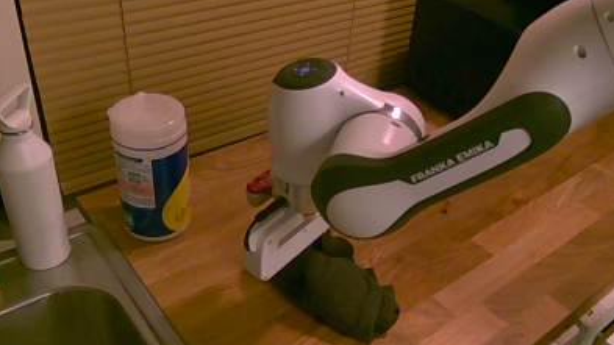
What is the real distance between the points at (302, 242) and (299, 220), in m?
0.042
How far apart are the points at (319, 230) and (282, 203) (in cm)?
9.2
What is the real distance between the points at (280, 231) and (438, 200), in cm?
22.2
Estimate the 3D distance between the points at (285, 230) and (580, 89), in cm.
36.9
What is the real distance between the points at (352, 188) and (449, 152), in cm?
9.8
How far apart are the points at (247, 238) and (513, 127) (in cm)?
33.2
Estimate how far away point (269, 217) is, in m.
0.737
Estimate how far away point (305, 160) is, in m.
0.696
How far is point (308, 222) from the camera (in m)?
0.788
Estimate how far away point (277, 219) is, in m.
0.744
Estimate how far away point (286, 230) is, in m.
0.750
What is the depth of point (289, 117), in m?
0.666
